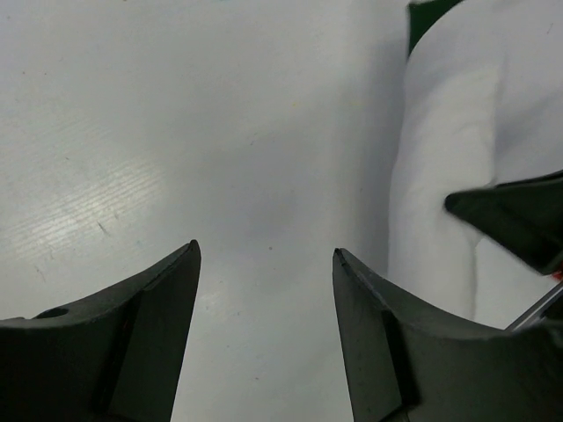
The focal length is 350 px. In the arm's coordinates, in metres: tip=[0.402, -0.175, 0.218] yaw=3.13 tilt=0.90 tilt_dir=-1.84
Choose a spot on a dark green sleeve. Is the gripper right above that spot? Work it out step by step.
Dark green sleeve: at (425, 15)
Where the gripper would land: (213, 226)
Error right in the picture ≈ 0.151 m
Error up in the picture ≈ 0.173 m
Picture right, in the arm's axes = (cos(yaw), sin(yaw)) = (cos(3.13), sin(3.13)) = (-1.000, 0.012)
Picture up, in the arm's axes = (-sin(yaw), cos(yaw)) = (-0.012, -1.000)
Move = error right × picture right + error up × picture up = 0.151 × (-1.000, 0.012) + 0.173 × (-0.012, -1.000) = (-0.153, -0.171) m
New position = tip + move = (0.402, -0.175) + (-0.153, -0.171) = (0.249, -0.346) m
Distance to move = √((-0.153)² + (-0.171)²) = 0.229 m
Lined up (within 0.02 m)? 0.229 ≥ 0.02, so no
